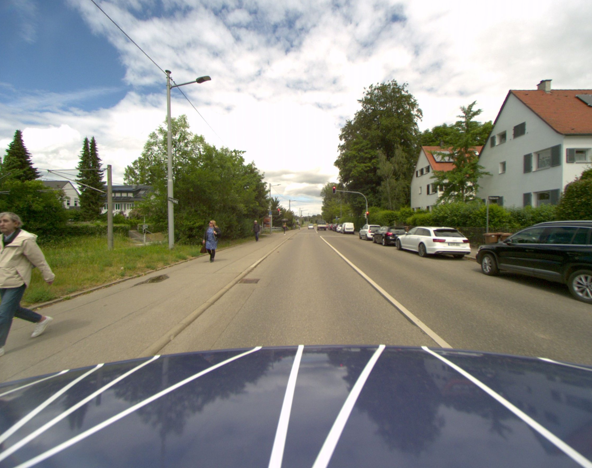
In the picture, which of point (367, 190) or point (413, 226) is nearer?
point (413, 226)

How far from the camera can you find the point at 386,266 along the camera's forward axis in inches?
366

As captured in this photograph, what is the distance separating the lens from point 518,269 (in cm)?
615

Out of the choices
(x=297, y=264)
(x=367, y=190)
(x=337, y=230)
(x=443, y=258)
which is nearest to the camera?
(x=297, y=264)

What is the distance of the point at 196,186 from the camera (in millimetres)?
12597

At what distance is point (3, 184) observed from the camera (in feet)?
71.8

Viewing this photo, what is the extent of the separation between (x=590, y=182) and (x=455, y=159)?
49.8 feet

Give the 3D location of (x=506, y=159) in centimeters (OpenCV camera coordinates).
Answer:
(1707, -603, 1880)

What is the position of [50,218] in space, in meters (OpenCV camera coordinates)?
(-27.08, -1.77, 27.17)

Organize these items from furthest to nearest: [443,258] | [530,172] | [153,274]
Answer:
[530,172]
[443,258]
[153,274]

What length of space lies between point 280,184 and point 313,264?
37.0 meters

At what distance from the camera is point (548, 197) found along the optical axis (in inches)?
704

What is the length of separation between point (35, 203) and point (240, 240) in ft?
67.1

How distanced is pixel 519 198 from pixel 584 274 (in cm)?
1738

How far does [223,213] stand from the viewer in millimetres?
17669

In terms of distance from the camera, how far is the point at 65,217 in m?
26.7

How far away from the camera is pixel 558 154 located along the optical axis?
14.8 metres

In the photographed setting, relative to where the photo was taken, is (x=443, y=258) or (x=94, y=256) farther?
(x=443, y=258)

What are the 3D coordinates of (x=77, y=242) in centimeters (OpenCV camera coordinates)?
(-2511, 93, 2836)

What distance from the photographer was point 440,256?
10337 millimetres

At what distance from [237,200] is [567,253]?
708 inches

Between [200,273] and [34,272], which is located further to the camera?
[200,273]

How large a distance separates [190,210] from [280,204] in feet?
116
